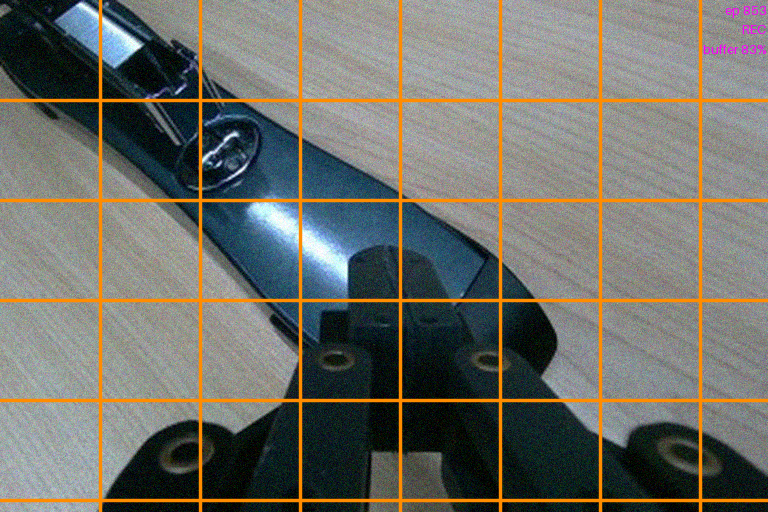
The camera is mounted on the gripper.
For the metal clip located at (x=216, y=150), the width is 19 mm.
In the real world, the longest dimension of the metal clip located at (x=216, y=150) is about 28 mm.
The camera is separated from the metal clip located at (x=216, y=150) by 139 mm.
